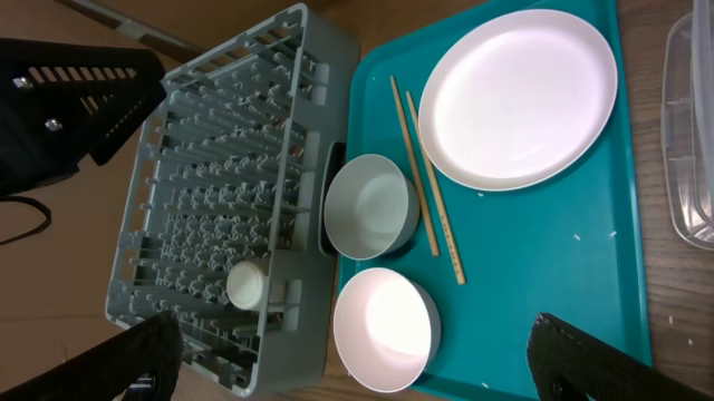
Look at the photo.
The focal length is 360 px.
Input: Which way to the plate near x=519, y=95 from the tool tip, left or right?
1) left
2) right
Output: 2
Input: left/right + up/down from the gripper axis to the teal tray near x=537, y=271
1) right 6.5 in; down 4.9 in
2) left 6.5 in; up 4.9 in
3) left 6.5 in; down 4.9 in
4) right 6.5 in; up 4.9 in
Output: 1
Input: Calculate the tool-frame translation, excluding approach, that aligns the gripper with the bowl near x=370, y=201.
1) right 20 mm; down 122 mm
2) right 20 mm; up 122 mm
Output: 1
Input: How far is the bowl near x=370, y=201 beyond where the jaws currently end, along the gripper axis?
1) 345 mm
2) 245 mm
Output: 1
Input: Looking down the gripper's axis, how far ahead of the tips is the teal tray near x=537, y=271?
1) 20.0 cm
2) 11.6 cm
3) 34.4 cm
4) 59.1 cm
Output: 1
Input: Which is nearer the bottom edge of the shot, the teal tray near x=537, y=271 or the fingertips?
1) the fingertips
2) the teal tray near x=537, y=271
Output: 1
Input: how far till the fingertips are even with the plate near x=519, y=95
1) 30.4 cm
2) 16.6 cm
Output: 1
